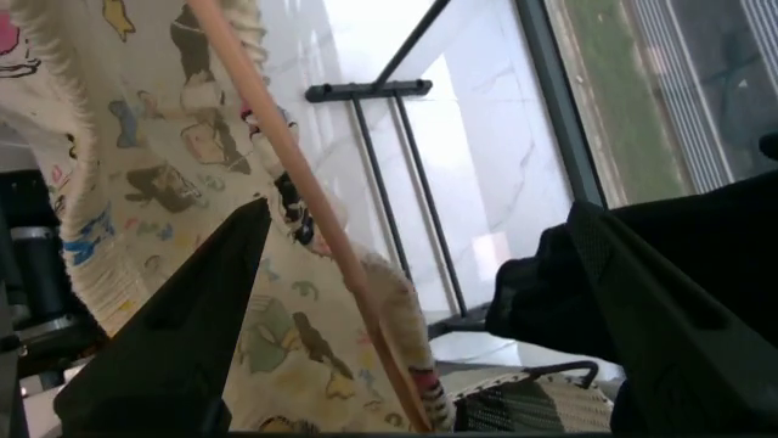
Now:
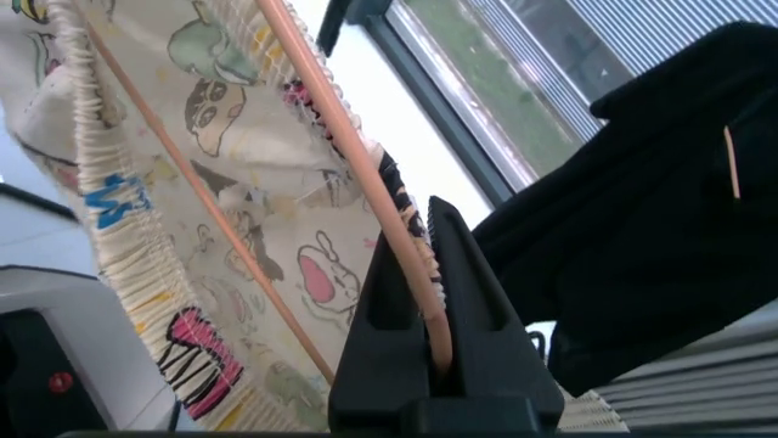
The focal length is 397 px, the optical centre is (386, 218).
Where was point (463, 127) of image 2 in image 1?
[556, 100]
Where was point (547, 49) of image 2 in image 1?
[690, 39]
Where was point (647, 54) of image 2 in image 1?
out of view
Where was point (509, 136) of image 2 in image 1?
[604, 126]
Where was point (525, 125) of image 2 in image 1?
[627, 120]
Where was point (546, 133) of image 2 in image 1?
[648, 135]
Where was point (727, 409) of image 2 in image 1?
out of view
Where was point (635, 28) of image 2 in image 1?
out of view
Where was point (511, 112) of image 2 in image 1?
[616, 100]
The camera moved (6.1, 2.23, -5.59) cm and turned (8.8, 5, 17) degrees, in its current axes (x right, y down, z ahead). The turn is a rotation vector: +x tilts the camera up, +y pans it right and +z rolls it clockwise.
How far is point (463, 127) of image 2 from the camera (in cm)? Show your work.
Same point in image 1: (556, 100)
Lens distortion: small
Without the rotation = (556, 100) rotated by (-8.8, -5, -17) degrees = (481, 129)
Parallax in x = 481 - 463 = 18 px
Pixels from centre = 481 - 386 = 95 px
Depth = (focal length × move right - pixels from centre × move ahead) / parallax = (397 × 6.1 - 95 × (-5.59)) / 18 = (2421.7 - (-531.05)) / 18 = 2952.75 / 18 = 164.0 cm
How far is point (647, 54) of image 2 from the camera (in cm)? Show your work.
Same point in image 1: out of view, so can't triangulate
Estimated depth ≈ 108.3 cm
